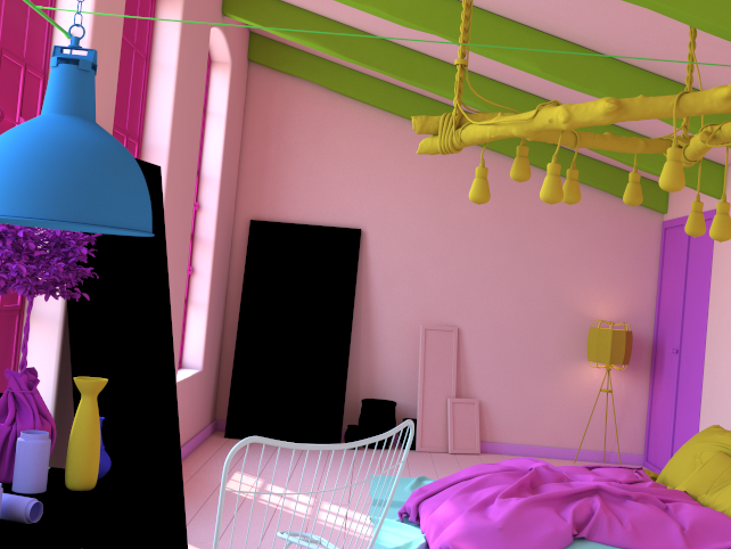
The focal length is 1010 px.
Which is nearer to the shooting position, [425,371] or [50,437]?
[50,437]

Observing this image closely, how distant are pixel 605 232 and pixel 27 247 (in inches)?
309

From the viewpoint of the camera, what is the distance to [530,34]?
22.5 ft

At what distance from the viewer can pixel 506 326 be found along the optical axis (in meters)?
10.5

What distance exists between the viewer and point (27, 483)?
11.4 ft

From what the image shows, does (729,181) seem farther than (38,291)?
Yes

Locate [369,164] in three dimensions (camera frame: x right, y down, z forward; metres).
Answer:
(0.04, -1.15, 10.55)

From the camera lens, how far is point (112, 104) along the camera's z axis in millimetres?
5615

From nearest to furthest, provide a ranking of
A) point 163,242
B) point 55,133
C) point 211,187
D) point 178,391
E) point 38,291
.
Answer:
point 55,133 < point 38,291 < point 163,242 < point 178,391 < point 211,187

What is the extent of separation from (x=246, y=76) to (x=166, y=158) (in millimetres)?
3535

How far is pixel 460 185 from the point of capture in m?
10.5

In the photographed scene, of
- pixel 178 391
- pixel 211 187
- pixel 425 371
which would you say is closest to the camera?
pixel 178 391

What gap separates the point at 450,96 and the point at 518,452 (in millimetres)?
3926

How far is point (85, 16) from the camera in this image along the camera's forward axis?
5148 mm

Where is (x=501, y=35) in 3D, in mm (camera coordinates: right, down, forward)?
(932, -1633, 6848)

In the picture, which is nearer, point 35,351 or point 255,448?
point 35,351

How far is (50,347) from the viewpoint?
5.13m

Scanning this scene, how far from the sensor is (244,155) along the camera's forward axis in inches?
416

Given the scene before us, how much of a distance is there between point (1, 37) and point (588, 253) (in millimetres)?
7199

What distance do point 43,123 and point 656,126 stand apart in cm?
640

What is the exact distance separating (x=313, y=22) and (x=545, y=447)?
16.2ft

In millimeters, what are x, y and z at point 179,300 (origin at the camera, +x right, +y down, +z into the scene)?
(-1459, 200, 8038)

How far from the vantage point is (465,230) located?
34.5 ft
